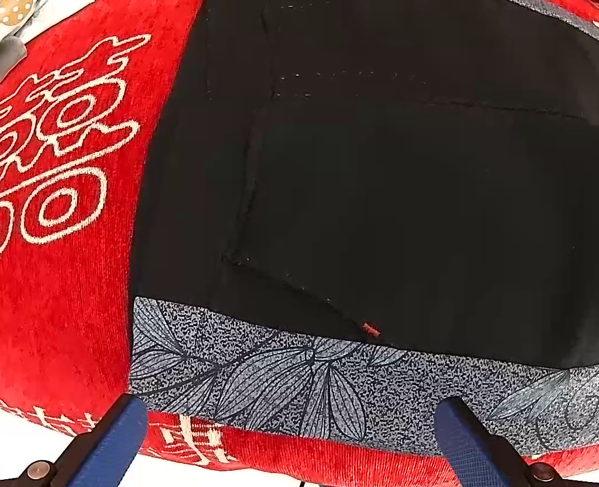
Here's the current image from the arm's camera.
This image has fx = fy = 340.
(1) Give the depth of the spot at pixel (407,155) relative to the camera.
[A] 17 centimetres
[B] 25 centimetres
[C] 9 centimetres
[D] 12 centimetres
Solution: A
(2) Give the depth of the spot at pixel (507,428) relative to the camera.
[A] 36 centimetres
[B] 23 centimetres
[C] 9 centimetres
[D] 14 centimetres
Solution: D
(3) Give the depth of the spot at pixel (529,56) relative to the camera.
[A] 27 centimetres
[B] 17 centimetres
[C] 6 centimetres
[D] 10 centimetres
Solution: B
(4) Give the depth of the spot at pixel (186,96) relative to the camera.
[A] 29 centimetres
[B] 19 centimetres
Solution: B
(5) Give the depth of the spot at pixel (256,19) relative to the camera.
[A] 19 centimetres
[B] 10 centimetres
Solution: A
